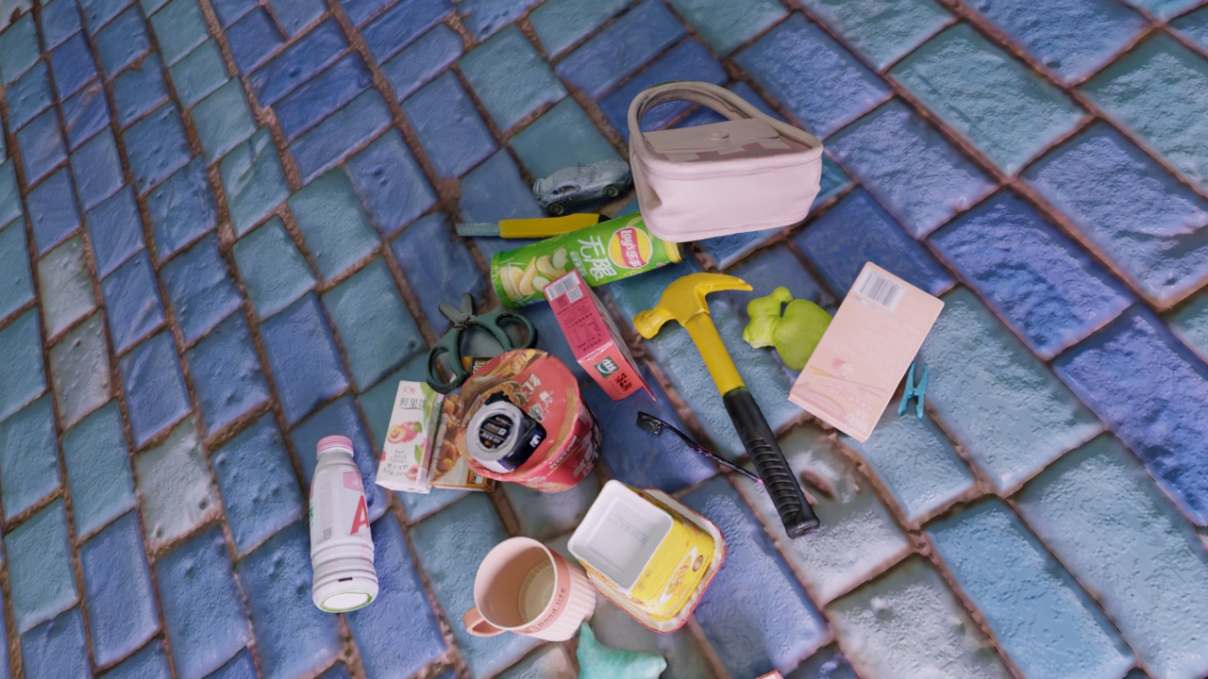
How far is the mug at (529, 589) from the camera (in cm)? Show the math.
Edge pixels: (473, 592), (596, 592)
Actual size across the line of sight ≈ 11.6 cm
Size in the image = 596 - 473 = 123 px
Focal length ≈ 870 px
Depth = focal length × actual size / size in the image = 870 × 11.6 / 123 = 82.0 cm
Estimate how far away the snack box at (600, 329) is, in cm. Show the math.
Edge pixels: (561, 276), (626, 398)
Actual size across the line of sight ≈ 14.4 cm
Size in the image = √((626 - 561)² + (398 - 276)²) = 138 px
Depth = focal length × actual size / size in the image = 870 × 14.4 / 138 = 90.8 cm
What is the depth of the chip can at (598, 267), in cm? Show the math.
Edge pixels: (497, 296), (677, 244)
Actual size across the line of sight ≈ 21.4 cm
Size in the image = √((677 - 497)² + (296 - 244)²) = 187 px
Depth = focal length × actual size / size in the image = 870 × 21.4 / 187 = 99.6 cm
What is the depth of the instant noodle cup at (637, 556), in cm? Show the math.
Edge pixels: (585, 515), (705, 591)
Actual size across the line of sight ≈ 13.0 cm
Size in the image = √((705 - 585)² + (591 - 515)²) = 142 px
Depth = focal length × actual size / size in the image = 870 × 13.0 / 142 = 79.6 cm
